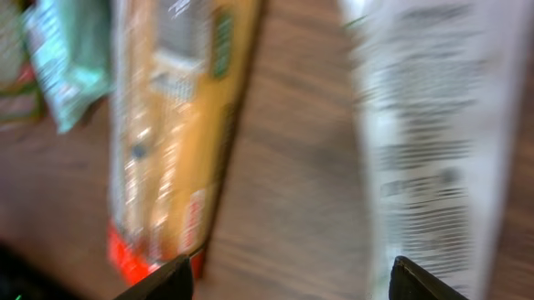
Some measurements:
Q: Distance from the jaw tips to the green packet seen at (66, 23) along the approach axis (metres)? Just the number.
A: 0.086
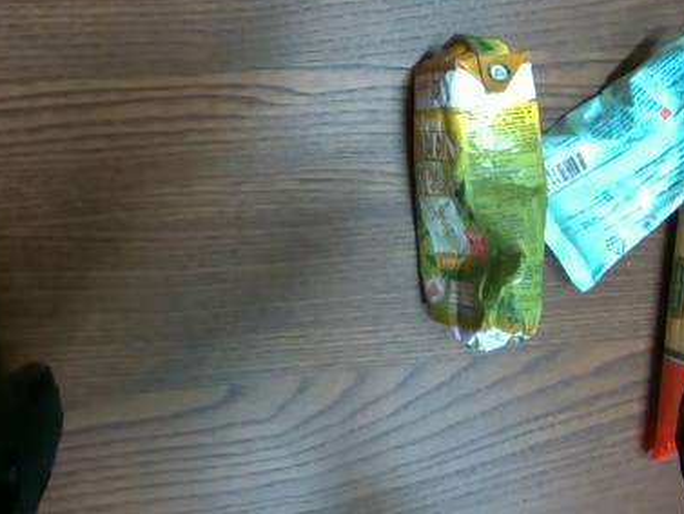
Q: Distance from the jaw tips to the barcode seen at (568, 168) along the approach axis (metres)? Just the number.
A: 0.198
